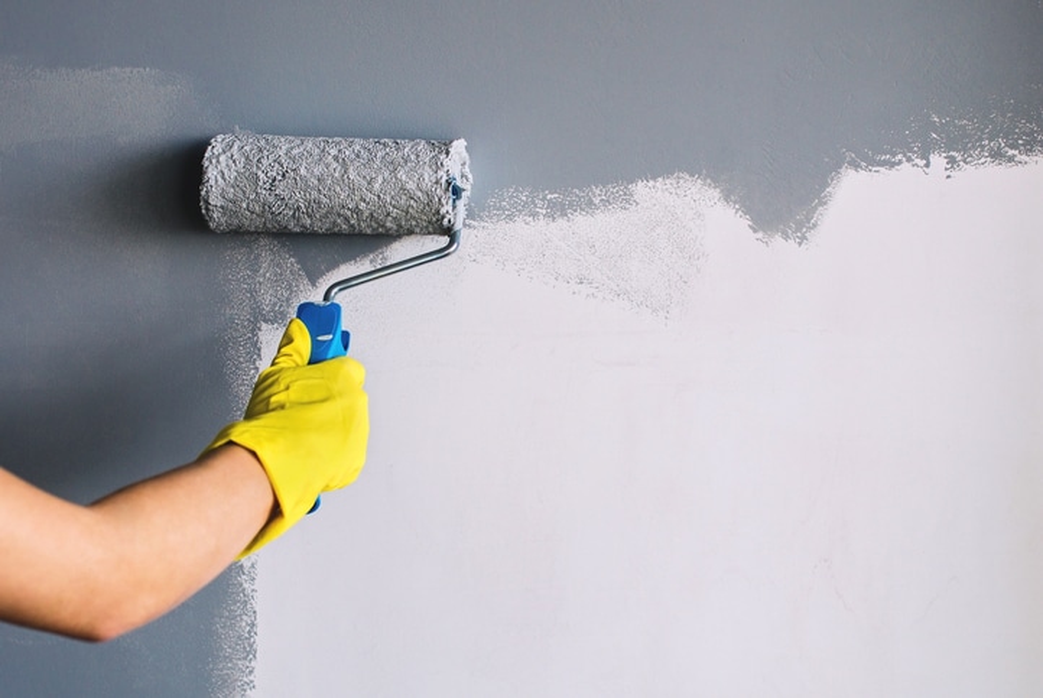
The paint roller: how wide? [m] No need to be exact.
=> Around 0.2 m
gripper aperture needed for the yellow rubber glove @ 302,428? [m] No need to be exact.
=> Around 0.1 m
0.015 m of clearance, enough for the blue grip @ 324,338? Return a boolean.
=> False
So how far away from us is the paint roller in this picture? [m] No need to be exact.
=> Around 1.2 m
